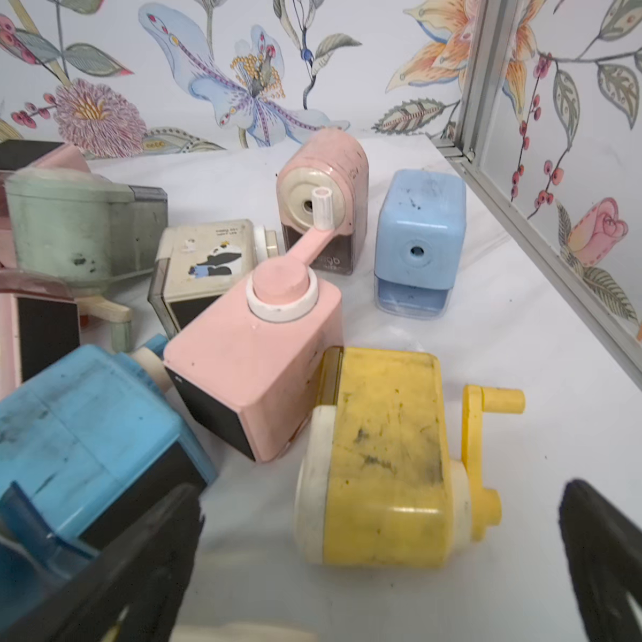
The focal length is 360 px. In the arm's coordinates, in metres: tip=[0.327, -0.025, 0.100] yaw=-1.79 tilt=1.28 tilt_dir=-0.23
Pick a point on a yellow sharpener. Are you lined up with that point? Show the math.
Yellow sharpener: pixel (384, 456)
Where the gripper would land if lowered vertically: (371, 574)
Error right in the image ~ 0.004 m
Error up in the image ~ 0.032 m
Image right, in the arm's axes = (cos(yaw), sin(yaw)) = (cos(-1.79), sin(-1.79)) = (-0.217, -0.976)
Image up, in the arm's axes = (-sin(yaw), cos(yaw)) = (0.976, -0.217)
Move = error right * image right + error up * image up = 0.004 * (-0.217, -0.976) + 0.032 * (0.976, -0.217) = (0.030, -0.011) m
Goal = tip + move = (0.327, -0.025) + (0.030, -0.011) = (0.357, -0.036) m
Distance to move = sqrt(0.030**2 + (-0.011)**2) = 0.032 m
Lined up (within 0.02 m)? 0.032 >= 0.02, so no
